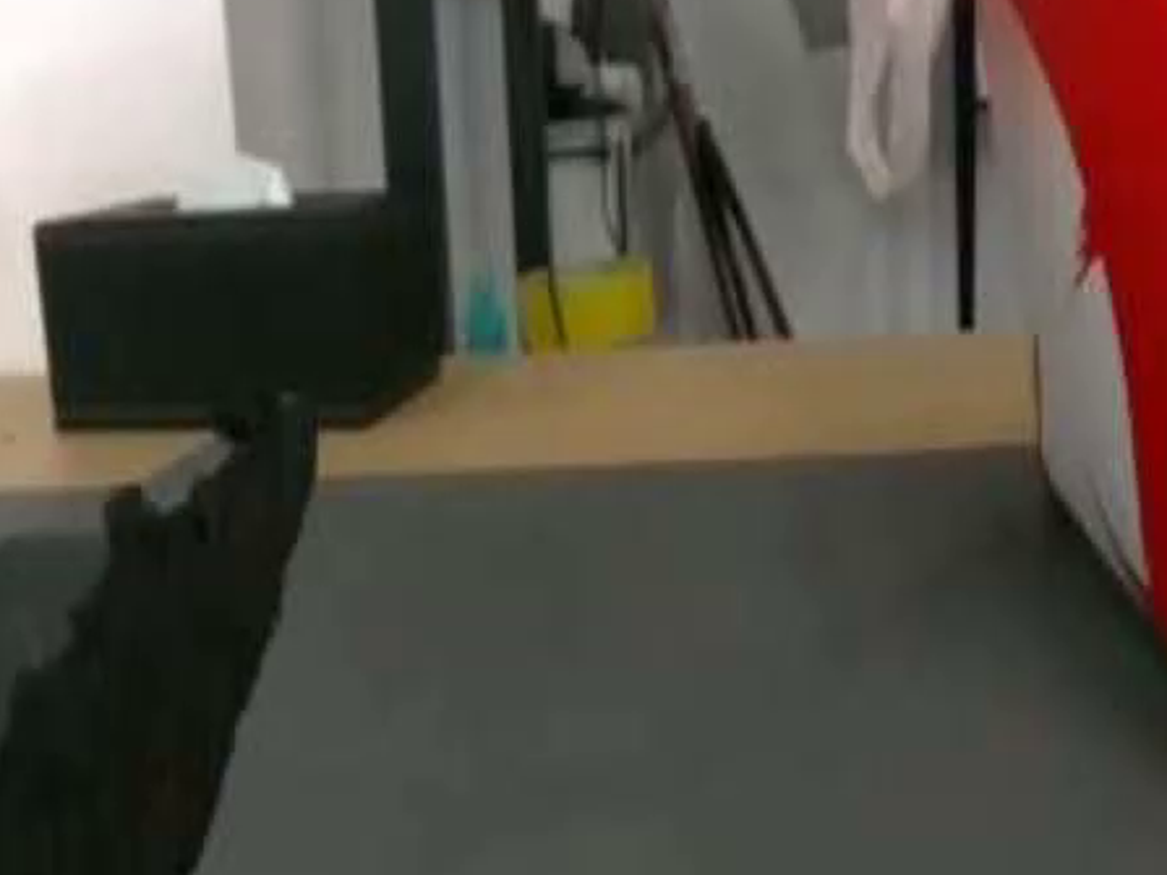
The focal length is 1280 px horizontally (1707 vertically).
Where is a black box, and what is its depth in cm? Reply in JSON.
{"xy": [184, 317], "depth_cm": 71.8}
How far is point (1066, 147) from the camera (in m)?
0.363
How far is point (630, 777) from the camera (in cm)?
36.9
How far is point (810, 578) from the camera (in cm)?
49.6
